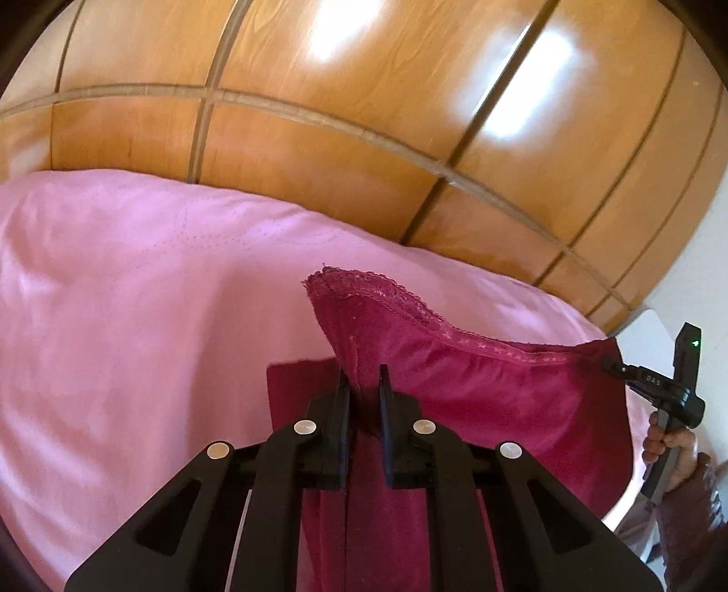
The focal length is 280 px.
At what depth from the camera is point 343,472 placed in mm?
65

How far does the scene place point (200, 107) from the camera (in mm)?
309

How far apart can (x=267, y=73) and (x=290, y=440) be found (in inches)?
18.36

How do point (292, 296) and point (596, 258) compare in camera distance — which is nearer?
point (292, 296)

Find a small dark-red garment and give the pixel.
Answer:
[478, 387]

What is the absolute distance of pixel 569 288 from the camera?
2.221 feet

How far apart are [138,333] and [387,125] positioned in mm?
438

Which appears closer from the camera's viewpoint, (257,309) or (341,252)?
(257,309)

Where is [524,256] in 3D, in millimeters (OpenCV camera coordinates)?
(385, -113, 598)

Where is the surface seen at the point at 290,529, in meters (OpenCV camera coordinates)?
(-0.015, 0.047, 0.043)

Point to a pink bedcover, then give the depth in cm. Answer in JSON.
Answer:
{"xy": [137, 319], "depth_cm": 17.6}

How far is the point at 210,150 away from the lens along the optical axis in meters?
0.365

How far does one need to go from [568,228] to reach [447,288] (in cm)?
42.7

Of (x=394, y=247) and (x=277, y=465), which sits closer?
(x=277, y=465)

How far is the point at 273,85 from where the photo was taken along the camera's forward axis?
31.6 cm

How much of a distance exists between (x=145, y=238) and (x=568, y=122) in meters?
0.705

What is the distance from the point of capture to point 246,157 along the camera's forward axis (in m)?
0.389

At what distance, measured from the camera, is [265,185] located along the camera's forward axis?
1.412ft

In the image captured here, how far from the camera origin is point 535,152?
415 millimetres
